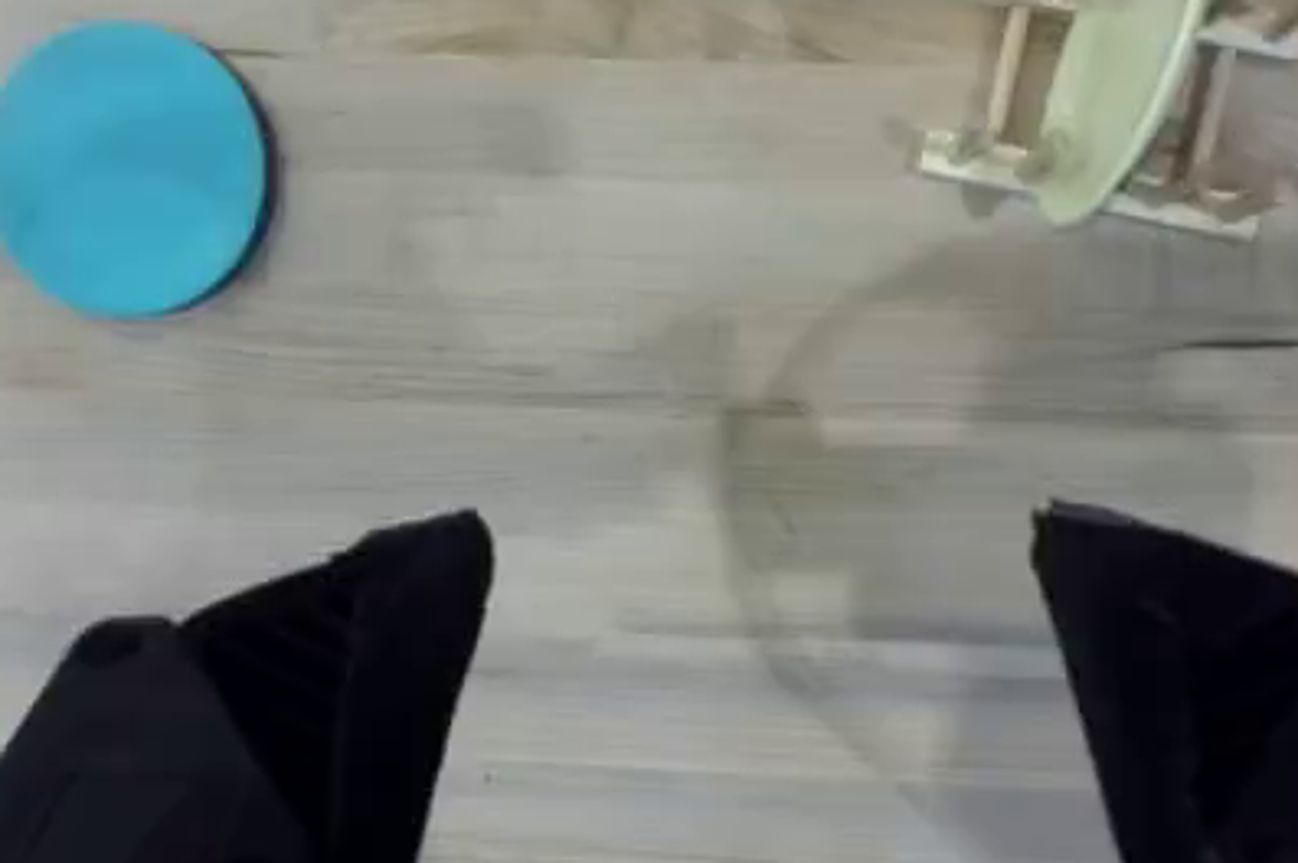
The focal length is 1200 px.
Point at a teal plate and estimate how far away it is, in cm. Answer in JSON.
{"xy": [125, 165], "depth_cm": 47.4}
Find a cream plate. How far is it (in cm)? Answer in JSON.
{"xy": [1132, 37], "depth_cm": 37.2}
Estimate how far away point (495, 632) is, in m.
0.483
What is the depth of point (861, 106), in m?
0.461
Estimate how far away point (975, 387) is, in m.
0.466
